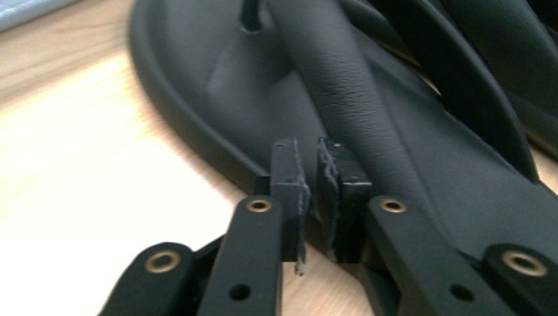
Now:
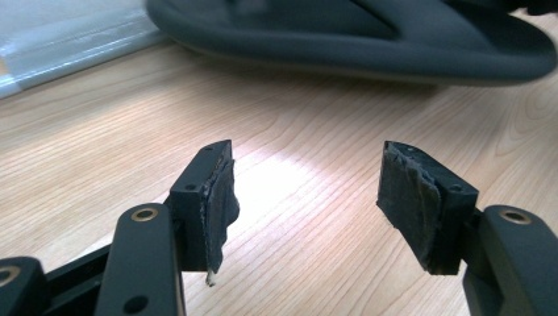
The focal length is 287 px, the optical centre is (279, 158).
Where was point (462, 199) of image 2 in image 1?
on the gripper
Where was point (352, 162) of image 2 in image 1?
hidden
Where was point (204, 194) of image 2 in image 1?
on the gripper
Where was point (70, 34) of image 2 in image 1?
out of view
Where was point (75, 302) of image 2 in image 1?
on the gripper
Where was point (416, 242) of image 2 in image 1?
on the gripper
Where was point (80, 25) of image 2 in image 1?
out of view
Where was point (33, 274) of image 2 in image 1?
on the gripper
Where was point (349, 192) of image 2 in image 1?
hidden
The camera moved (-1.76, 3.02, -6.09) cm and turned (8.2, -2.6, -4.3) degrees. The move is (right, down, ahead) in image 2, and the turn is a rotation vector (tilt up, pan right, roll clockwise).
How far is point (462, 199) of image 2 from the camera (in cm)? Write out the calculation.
Same point in image 1: it moves with the camera, so can't triangulate
Depth by eye ≈ 7.2 cm
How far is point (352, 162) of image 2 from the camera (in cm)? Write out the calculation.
Same point in image 1: hidden, so can't triangulate
Depth by eye ≈ 20.5 cm
